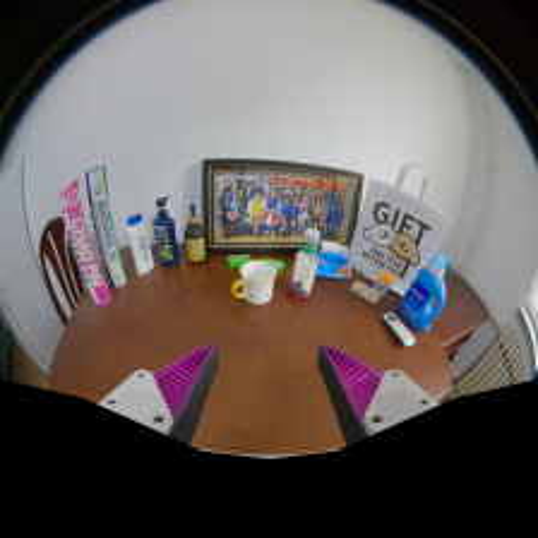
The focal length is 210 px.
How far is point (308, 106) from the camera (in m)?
0.58
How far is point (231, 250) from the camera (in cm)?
76.5
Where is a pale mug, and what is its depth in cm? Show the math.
Pixel: (255, 294)
Edge pixels: (247, 301), (263, 263)
Size in the image = sqrt((263 - 247)^2 + (301 - 263)^2) = 41 px
Real size: about 11.4 cm
Distance = focal length * real size / size in the image = 210 * 11.4 / 41 = 58.4 cm
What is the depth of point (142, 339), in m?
0.42
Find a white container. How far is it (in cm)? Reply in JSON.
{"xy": [138, 231], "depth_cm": 54.9}
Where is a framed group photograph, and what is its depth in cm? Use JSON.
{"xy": [248, 205], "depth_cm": 71.5}
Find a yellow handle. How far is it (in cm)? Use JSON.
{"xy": [236, 284], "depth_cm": 53.3}
